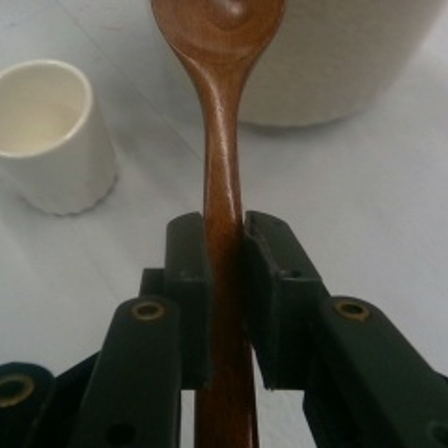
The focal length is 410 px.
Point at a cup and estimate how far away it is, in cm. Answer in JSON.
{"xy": [38, 127], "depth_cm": 24.2}
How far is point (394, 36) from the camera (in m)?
0.19
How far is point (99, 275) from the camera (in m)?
0.23
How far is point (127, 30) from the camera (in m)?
0.32
